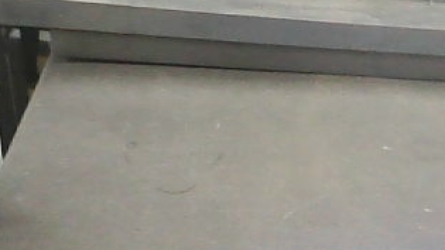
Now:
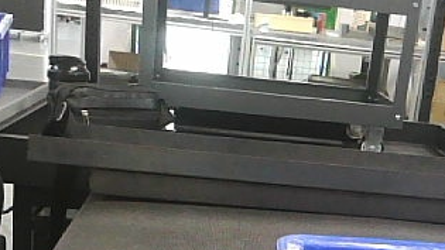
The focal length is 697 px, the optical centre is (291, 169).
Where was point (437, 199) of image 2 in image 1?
[440, 55]
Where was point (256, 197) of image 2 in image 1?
[239, 56]
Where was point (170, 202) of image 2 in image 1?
[143, 63]
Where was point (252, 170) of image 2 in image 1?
[233, 27]
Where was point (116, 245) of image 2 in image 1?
[84, 132]
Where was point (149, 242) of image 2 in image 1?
[119, 126]
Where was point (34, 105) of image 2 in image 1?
out of view
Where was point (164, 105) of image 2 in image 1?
out of view
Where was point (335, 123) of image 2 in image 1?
out of view
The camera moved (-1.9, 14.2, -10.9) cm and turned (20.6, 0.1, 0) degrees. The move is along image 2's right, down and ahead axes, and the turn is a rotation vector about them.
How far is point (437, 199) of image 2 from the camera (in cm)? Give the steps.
Match in image 1: (440, 55)
Lens distortion: small
Corrected for the turn = (440, 55) rotated by (-20.6, -0.1, 0) degrees = (440, 308)
Shift in y = 308 − 199 = 109 px
Pixels from centre = 308 − 169 = 139 px
Depth = (focal length × move down − pixels from centre × move ahead) ÷ shift = (697 × 14.2 − 139 × (-10.9)) ÷ 109 = (9897.4 − (-1515.1)) ÷ 109 = 11412.5 ÷ 109 = 104.7 cm
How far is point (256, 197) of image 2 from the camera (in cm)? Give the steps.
Match in image 1: (239, 56)
Lens distortion: small
Corrected for the turn = (239, 56) rotated by (-20.6, -0.1, 0) degrees = (237, 309)
Shift in y = 309 − 197 = 112 px
Pixels from centre = 309 − 169 = 140 px
Depth = (focal length × move down − pixels from centre × move ahead) ÷ shift = (697 × 14.2 − 140 × (-10.9)) ÷ 112 = (9897.4 − (-1526)) ÷ 112 = 11423.4 ÷ 112 = 102.0 cm
